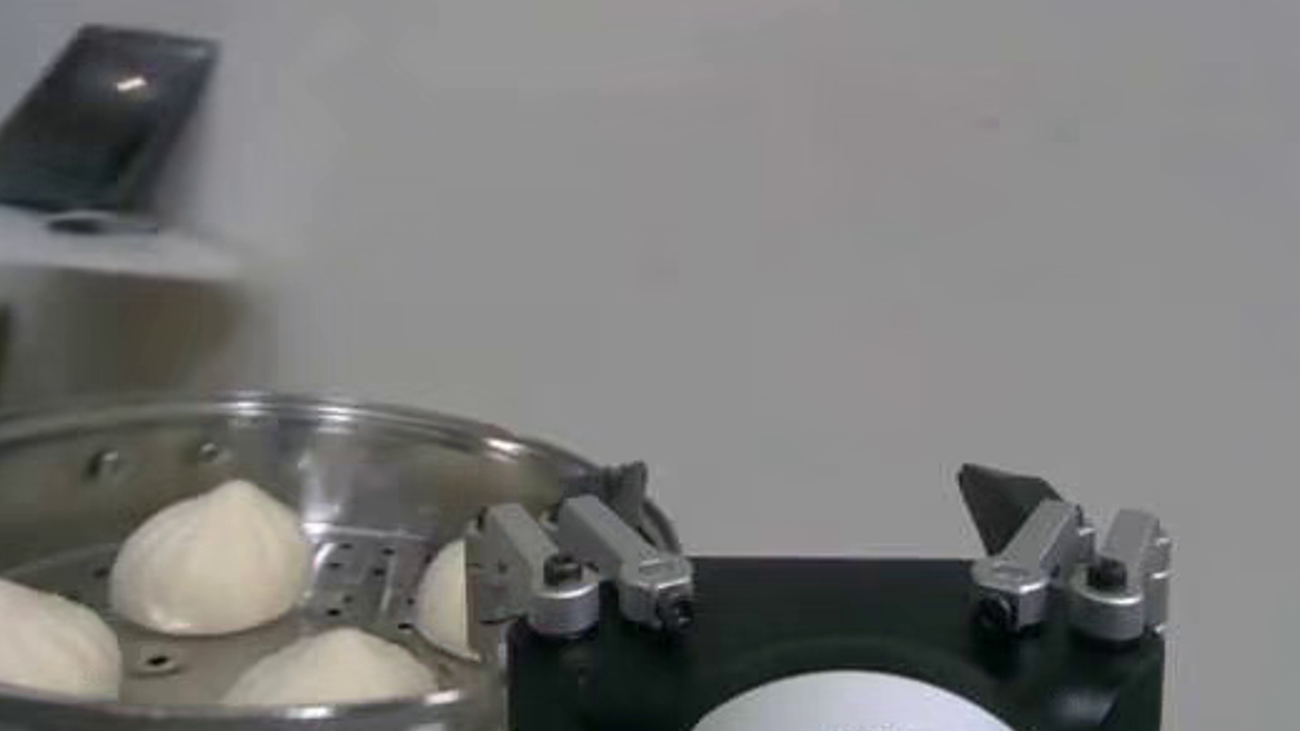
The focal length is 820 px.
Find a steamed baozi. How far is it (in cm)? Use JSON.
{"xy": [216, 559], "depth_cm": 34.6}
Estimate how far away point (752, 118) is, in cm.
59.5
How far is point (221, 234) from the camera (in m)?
1.035
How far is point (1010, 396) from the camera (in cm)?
47.4
